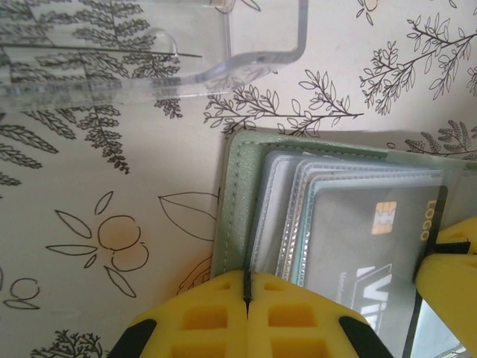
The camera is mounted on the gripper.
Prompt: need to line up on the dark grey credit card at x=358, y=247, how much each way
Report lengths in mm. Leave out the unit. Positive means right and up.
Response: [+37, +11]

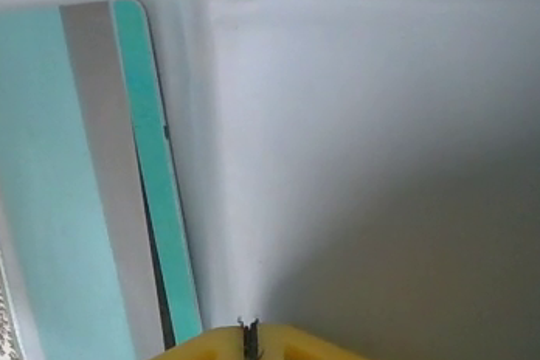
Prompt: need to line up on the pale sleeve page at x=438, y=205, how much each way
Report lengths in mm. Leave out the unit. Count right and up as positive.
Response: [+25, +28]

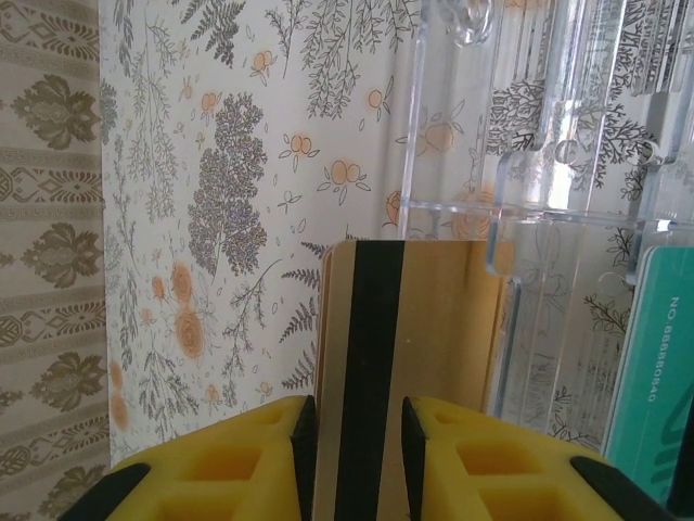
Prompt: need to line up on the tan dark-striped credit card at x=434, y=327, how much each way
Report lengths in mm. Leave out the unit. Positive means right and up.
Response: [+18, +13]

